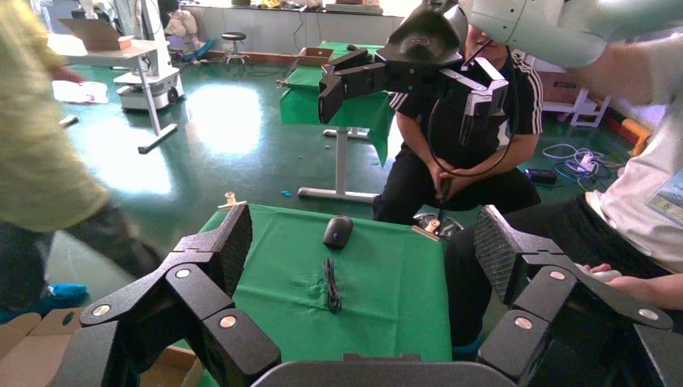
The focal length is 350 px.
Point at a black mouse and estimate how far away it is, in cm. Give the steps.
Pixel: (340, 226)
Edge pixels: (331, 248), (344, 216)
Span in pixels = √((344 − 331)² + (248 − 216)²) = 35 px
Real span ≈ 8.8 cm
Distance from the camera = focal length × real span / span in pixels = 350 × 8.8 / 35 = 88.0 cm
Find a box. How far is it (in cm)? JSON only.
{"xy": [34, 336], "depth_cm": 59.4}
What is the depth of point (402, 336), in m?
0.645
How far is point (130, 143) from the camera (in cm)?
292.9
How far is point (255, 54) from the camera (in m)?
5.519
